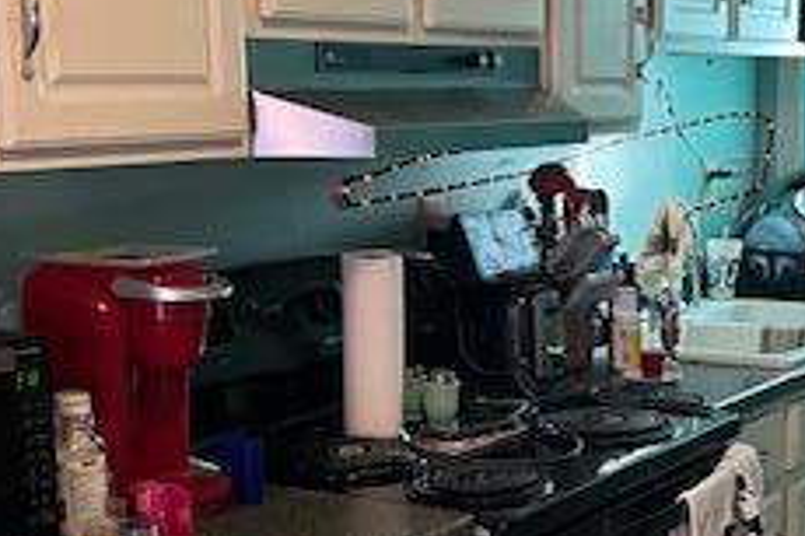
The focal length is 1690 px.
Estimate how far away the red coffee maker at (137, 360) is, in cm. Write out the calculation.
Endpoints: (124, 253), (124, 499)
True size ≈ 31.0 cm
Size in the image = 499 - 253 = 246 px
Distance = focal length * true size / size in the image = 1690 * 31.0 / 246 = 213.0 cm
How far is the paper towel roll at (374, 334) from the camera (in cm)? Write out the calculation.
Endpoints: (374, 250), (372, 442)
True size ≈ 29.7 cm
Size in the image = sqrt((374 - 372)^2 + (442 - 250)^2) = 192 px
Distance = focal length * true size / size in the image = 1690 * 29.7 / 192 = 261.4 cm
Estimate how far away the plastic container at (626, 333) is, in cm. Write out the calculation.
Endpoints: (624, 275), (624, 378)
True size ≈ 20.0 cm
Size in the image = 378 - 275 = 103 px
Distance = focal length * true size / size in the image = 1690 * 20.0 / 103 = 328.2 cm
